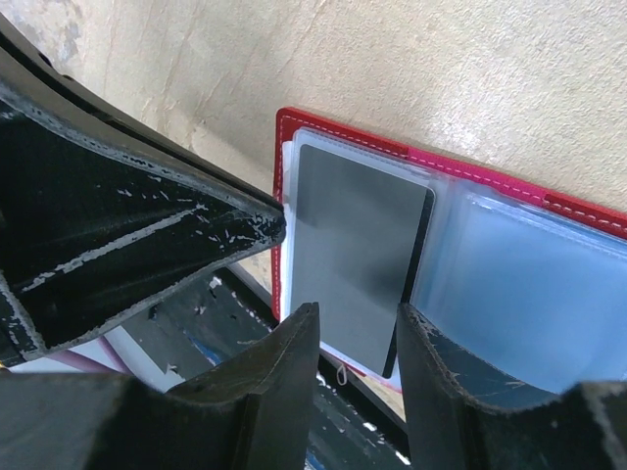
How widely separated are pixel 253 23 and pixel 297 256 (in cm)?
9.0

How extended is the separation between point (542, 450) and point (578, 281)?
89mm

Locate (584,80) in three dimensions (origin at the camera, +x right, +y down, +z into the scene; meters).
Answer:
(0.067, -0.038, 0.098)

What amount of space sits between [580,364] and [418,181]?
7.1 centimetres

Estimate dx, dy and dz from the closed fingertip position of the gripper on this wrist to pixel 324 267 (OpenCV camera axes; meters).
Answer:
(-0.010, -0.015, 0.024)

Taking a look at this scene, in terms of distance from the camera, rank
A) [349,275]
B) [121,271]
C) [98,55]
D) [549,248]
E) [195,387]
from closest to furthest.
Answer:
1. [195,387]
2. [549,248]
3. [121,271]
4. [349,275]
5. [98,55]

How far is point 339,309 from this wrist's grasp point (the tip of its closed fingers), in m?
0.03

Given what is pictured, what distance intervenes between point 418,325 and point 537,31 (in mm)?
81

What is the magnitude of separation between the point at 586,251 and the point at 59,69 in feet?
0.97

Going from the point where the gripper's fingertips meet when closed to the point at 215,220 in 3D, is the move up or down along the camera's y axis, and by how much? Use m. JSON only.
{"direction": "up", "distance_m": 0.033}

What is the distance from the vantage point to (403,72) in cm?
12.9

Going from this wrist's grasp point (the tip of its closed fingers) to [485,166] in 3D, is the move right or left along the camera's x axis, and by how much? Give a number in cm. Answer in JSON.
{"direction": "right", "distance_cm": 3.6}

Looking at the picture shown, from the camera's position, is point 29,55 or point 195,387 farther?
point 29,55

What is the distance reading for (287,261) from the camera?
18.6cm

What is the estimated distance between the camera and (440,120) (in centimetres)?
12.6

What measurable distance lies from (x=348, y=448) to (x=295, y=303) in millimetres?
86

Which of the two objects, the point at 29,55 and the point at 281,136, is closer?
the point at 29,55

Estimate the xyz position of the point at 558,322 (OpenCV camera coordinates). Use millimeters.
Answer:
(69, 25, 113)

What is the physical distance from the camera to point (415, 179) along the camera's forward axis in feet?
0.43

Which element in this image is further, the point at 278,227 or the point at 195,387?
the point at 278,227

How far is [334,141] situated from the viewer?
14.7 cm

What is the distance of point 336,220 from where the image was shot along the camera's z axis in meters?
0.16

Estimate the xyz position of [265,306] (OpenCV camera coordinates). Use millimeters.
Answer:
(-25, 37, 224)

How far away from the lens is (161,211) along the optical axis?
0.427 feet

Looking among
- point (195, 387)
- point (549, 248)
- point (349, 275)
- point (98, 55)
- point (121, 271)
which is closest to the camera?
point (195, 387)

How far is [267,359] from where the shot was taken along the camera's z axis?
91 millimetres

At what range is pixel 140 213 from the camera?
0.420 ft
